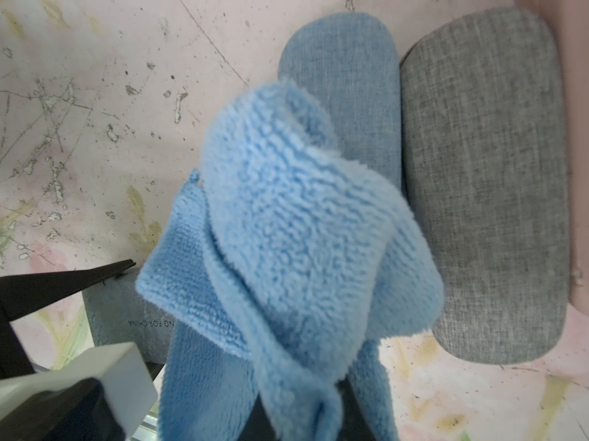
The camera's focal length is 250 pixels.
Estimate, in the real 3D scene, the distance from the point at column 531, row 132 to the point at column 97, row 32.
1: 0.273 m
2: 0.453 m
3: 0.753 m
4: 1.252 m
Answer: 1
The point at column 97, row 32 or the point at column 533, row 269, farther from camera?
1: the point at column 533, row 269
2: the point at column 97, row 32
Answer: 2
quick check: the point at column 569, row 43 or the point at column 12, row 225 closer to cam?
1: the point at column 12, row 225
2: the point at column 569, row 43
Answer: 2
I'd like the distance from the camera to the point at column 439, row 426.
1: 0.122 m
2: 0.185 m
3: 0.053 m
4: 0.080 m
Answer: 2
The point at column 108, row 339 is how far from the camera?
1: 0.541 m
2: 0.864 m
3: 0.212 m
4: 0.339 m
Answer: 3
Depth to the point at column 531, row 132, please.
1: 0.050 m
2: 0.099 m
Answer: 2
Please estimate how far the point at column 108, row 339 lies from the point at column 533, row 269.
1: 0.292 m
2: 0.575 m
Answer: 1
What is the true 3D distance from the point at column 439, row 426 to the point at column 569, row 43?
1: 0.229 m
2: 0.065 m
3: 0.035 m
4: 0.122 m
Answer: 1
